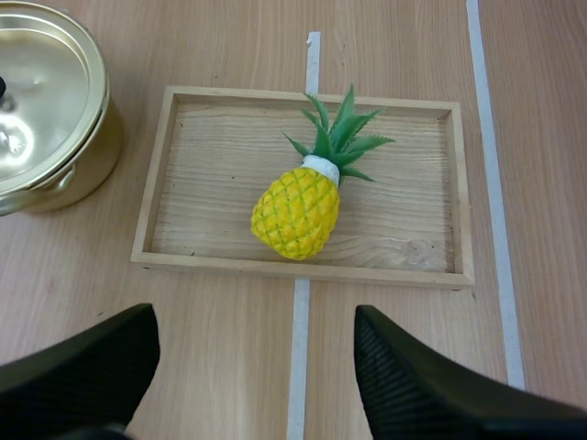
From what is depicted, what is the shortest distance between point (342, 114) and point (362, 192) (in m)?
0.071

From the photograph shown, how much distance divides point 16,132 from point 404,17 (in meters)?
0.363

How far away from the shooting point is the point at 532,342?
0.901ft

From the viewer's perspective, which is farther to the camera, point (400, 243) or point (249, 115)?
point (249, 115)

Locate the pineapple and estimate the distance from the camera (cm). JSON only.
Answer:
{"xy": [295, 210], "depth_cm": 23.7}

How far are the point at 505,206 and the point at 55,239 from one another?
1.273ft

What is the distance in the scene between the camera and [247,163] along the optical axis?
0.309 metres

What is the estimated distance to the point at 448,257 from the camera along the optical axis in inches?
11.21

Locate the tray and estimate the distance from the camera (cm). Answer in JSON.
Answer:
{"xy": [404, 240], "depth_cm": 28.9}

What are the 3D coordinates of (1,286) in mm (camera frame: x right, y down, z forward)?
(-242, 52, 289)

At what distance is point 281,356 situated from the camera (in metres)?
0.273

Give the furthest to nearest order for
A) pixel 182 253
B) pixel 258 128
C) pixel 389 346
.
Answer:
1. pixel 258 128
2. pixel 182 253
3. pixel 389 346

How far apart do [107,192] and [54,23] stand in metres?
0.136

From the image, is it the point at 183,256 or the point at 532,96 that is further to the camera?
the point at 532,96

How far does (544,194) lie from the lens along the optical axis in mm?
309

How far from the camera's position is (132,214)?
0.306 m

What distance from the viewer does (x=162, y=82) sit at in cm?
34.4

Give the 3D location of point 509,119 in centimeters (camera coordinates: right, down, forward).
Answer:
(20.0, -9.8, 33.0)

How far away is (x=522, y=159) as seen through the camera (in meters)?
0.319
